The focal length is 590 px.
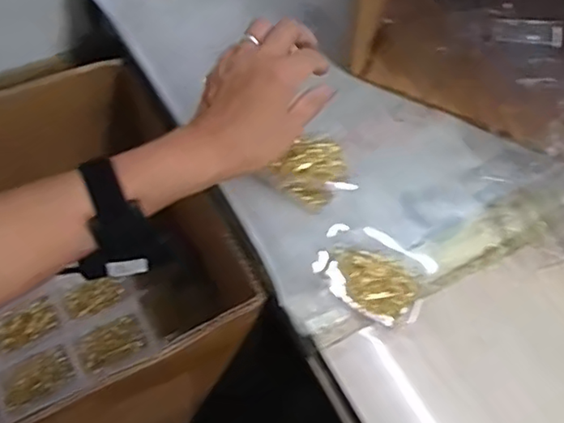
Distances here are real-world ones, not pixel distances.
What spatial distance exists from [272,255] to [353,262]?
0.219 feet

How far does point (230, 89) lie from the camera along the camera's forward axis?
1.378 ft

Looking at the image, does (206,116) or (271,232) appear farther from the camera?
(271,232)

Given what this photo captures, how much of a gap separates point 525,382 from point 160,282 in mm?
424

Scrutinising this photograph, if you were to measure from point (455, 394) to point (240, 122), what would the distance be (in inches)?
10.08

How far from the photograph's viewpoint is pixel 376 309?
46.0 cm

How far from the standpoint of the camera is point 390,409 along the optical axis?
0.43 m

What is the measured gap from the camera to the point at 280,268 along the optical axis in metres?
0.48

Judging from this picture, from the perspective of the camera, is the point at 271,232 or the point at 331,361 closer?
the point at 331,361

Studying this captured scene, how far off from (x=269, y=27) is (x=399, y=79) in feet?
0.66

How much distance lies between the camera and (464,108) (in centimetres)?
59.5

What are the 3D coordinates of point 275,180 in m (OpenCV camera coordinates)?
(-0.006, -0.027, 0.503)

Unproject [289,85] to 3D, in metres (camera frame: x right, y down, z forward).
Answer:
(0.005, -0.089, 0.419)

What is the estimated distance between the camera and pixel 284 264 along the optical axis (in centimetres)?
48.1

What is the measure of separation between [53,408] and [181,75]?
34.4cm

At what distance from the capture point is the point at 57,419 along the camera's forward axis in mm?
446

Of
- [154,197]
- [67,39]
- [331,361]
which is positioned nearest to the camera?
[154,197]

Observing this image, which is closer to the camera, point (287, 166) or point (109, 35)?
point (287, 166)

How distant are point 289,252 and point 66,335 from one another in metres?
0.33

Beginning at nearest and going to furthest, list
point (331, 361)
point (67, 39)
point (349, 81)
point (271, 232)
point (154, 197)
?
1. point (154, 197)
2. point (331, 361)
3. point (271, 232)
4. point (349, 81)
5. point (67, 39)

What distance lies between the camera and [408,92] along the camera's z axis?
0.60 metres

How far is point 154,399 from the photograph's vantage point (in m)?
0.53

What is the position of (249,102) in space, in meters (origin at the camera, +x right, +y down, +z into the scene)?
(-0.023, -0.077, 0.418)
